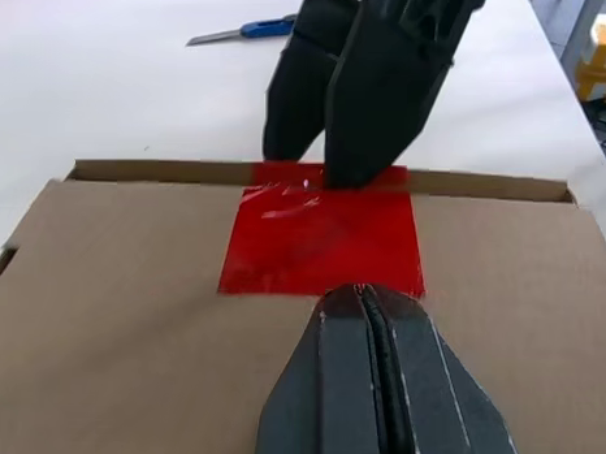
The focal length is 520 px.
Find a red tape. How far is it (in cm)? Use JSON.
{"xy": [303, 240], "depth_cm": 12.4}
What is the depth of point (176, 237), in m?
0.125
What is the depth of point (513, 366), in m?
0.103
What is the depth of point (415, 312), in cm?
8.5
